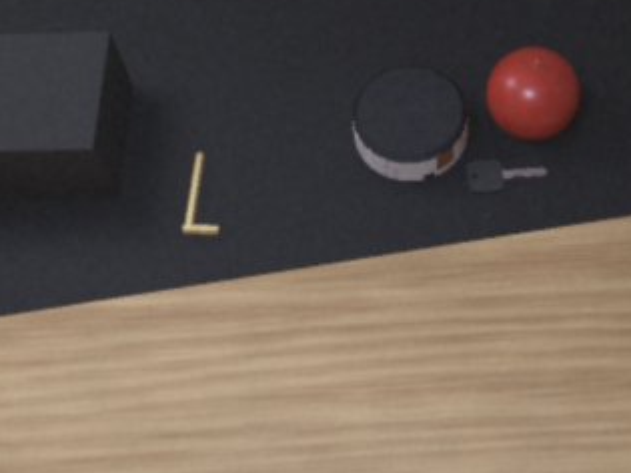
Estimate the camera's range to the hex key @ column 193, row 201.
88.7 cm.
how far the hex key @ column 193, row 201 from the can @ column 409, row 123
17.0 cm.
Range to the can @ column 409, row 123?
86.5 cm.
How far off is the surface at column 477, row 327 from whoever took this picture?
82.6 cm.
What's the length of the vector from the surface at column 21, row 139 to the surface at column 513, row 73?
35.1 cm.
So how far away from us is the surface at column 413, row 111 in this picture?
86.9 cm.
